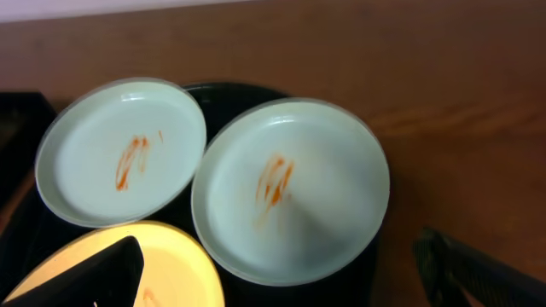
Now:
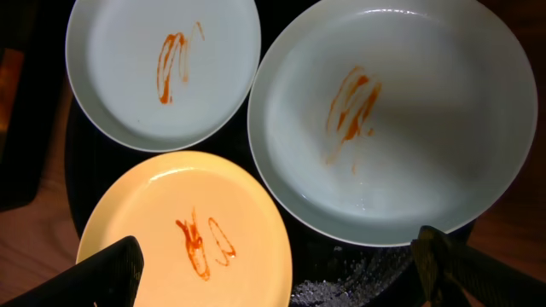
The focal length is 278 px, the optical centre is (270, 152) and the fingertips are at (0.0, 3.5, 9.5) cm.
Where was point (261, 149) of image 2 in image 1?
[202, 219]
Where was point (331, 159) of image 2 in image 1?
[261, 221]
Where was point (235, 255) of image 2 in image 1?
out of view
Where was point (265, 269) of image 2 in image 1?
out of view
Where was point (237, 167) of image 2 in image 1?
[179, 233]
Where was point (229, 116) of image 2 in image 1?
[175, 195]
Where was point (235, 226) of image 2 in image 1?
[171, 294]
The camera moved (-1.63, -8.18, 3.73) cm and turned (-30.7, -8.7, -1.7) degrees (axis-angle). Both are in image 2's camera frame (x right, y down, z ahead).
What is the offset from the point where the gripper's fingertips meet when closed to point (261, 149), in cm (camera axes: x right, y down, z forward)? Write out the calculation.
Same point in image 1: (202, 219)
Lens distortion: small
Without the rotation = (202, 219) rotated by (30.7, 8.7, 1.7) degrees = (246, 65)
Parallax in y = 65 - 149 = -84 px
Pixels from centre = 65 - 152 = -87 px
Depth = (focal length * move down - pixels from centre * move ahead) / parallax = (278 * (-8.18) - (-87) * 3.73) / (-84) = (-2274.04 - (-324.51)) / (-84) = -1949.53 / (-84) = 23.2 cm
Right of the camera = (x - centre x) * depth / focal length = (261 - 270) * 23.2 / 278 = -0.8 cm
Down from the camera = (y - centre y) * depth / focal length = (149 - 152) * 23.2 / 278 = -0.3 cm
From the fingertips = (right, down, depth) - fingertips = (-0.8, -0.3, 23.2) - (0.0, 3.5, 9.5) = (-0.8, -3.8, 13.7) cm
Between the fingers? no
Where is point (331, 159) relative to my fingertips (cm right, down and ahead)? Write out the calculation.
Same point in image 1: (261, 221)
Lens distortion: small
Without the rotation = (261, 221) rotated by (30.7, 8.7, 1.7) degrees = (305, 68)
Parallax in y = 68 - 159 = -91 px
Pixels from centre = 68 - 152 = -84 px
Depth = (focal length * move down - pixels from centre * move ahead) / parallax = (278 * (-8.18) - (-84) * 3.73) / (-91) = (-2274.04 - (-313.32)) / (-91) = -1960.72 / (-91) = 21.5 cm
Right of the camera = (x - centre x) * depth / focal length = (331 - 270) * 21.5 / 278 = 4.7 cm
Down from the camera = (y - centre y) * depth / focal length = (159 - 152) * 21.5 / 278 = 0.5 cm
From the fingertips = (right, down, depth) - fingertips = (4.7, 0.5, 21.5) - (0.0, 3.5, 9.5) = (4.7, -3.0, 12.0) cm
Between the fingers? no
